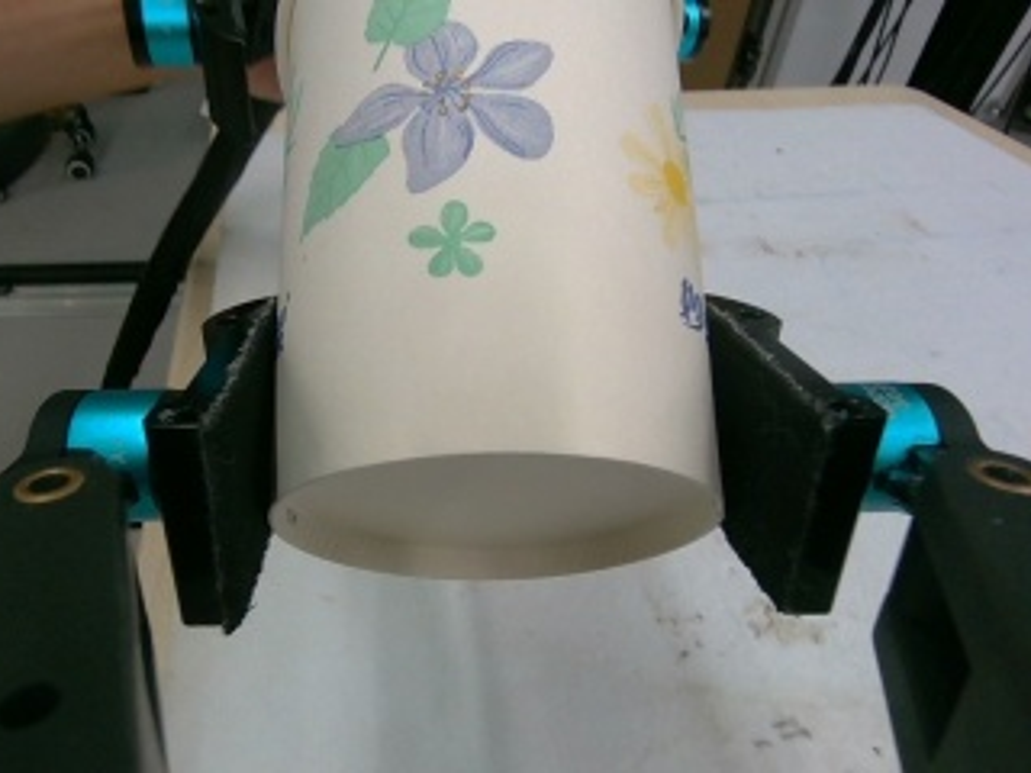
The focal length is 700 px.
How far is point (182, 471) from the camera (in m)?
0.075
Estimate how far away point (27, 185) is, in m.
1.860
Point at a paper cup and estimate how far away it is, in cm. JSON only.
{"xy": [497, 452], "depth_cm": 7.2}
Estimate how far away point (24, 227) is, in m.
1.686
